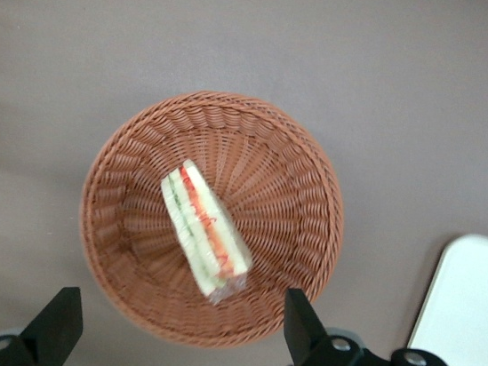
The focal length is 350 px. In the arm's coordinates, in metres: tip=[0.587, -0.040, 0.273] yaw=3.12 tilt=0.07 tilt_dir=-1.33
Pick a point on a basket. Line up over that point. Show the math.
Basket: pixel (298, 179)
Going straight down, the gripper lands at: (201, 217)
Gap right in the image ≈ 0.112 m
Gap up in the image ≈ 0.031 m
Image right, in the arm's axes = (cos(yaw), sin(yaw)) = (cos(3.12), sin(3.12)) = (-1.000, 0.022)
Image up, in the arm's axes = (-sin(yaw), cos(yaw)) = (-0.022, -1.000)
Move = gap right × image right + gap up × image up = 0.112 × (-1.000, 0.022) + 0.031 × (-0.022, -1.000) = (-0.113, -0.029) m
New position = tip + move = (0.587, -0.040) + (-0.113, -0.029) = (0.474, -0.069) m
Length of the move = √((-0.113)² + (-0.029)²) = 0.117 m
Already lined up (within 0.02 m)? 0.117 ≥ 0.02, so no
